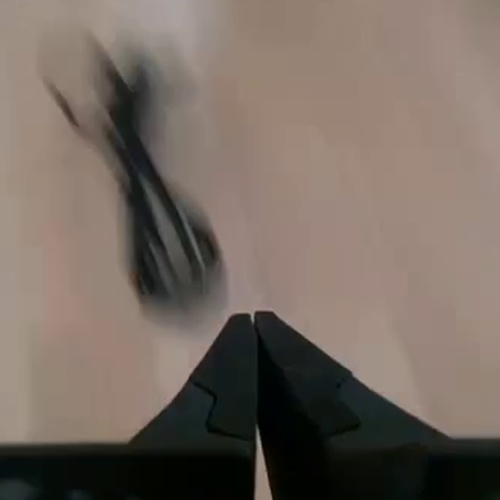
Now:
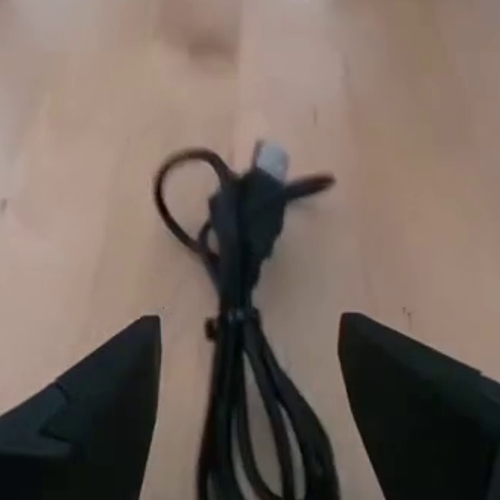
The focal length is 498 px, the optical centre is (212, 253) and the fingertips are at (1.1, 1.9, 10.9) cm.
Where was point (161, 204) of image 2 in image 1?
[55, 91]
